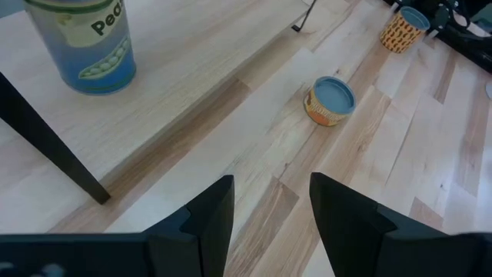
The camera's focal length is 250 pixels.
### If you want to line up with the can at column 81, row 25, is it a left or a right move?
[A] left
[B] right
A

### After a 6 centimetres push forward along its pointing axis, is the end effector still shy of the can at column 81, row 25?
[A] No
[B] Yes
B

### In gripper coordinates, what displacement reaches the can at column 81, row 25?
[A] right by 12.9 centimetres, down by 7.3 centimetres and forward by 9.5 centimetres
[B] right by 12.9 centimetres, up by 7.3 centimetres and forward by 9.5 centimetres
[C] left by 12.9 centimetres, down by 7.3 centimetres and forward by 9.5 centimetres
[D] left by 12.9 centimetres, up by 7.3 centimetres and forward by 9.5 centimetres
D

